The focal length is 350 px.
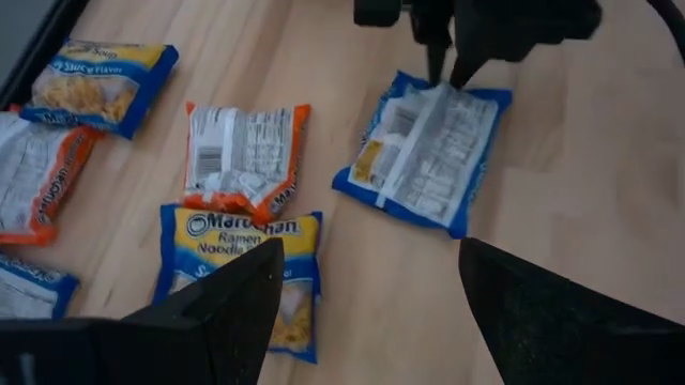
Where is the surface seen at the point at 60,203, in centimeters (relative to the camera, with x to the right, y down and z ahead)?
(-29.4, 0.8, 35.5)

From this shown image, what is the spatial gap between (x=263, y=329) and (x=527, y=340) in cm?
6.2

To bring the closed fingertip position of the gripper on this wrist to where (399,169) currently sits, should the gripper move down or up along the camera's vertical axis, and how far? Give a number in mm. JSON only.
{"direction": "up", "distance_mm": 41}

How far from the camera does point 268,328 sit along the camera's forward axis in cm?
9.3

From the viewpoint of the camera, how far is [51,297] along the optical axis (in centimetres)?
30.7

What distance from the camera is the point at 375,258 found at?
0.302 metres

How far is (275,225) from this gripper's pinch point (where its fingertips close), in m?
0.192

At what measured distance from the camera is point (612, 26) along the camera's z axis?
342mm

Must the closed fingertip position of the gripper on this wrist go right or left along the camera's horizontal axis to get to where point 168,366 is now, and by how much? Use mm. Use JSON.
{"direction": "left", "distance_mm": 35}

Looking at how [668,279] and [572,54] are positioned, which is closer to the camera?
[668,279]

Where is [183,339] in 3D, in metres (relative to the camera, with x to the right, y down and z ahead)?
(-0.025, 0.022, 0.052)

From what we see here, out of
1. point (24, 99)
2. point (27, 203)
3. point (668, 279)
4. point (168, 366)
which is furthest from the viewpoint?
point (24, 99)

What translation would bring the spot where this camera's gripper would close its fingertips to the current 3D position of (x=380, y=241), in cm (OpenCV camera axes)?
(2.1, 2.1, 19.6)

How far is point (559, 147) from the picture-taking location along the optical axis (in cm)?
31.2

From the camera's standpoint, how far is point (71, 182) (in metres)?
0.360

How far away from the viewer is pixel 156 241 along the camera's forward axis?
13.01 inches

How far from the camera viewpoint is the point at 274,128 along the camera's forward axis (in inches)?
12.51

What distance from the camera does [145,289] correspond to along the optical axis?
31.7 cm

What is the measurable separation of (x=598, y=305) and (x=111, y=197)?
0.405 meters

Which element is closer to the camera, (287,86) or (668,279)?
(668,279)

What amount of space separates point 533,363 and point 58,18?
580mm

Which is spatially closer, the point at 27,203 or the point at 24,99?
the point at 27,203

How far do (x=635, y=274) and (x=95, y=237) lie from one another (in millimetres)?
483

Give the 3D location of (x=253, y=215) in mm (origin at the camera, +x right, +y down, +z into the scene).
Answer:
(-79, 17, 299)

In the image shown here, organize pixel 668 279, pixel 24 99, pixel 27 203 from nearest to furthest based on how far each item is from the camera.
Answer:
1. pixel 668 279
2. pixel 27 203
3. pixel 24 99

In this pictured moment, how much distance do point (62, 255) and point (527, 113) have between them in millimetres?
470

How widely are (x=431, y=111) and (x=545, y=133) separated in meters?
0.111
